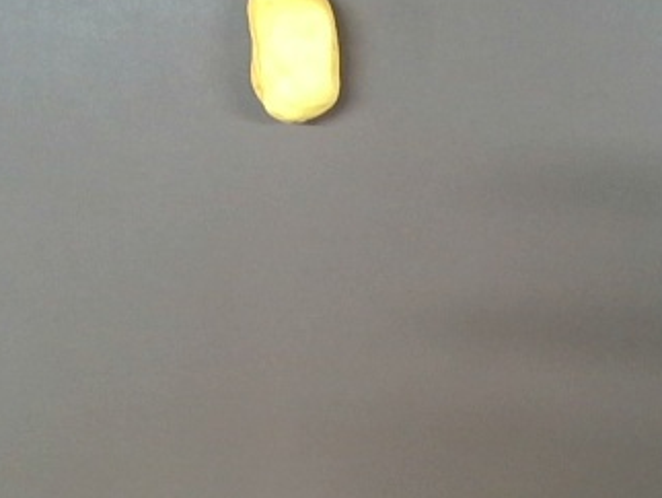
> Report the depth value at the surface at (512, 23). A rough figure will do.
54 cm
> Estimate the camera's range to the surface at (97, 29). A rough figure will do.
57 cm
> Give me the depth of the surface at (317, 266). A rough figure will do.
59 cm
> Let me know the depth of the surface at (578, 363). A rough figure will do.
59 cm
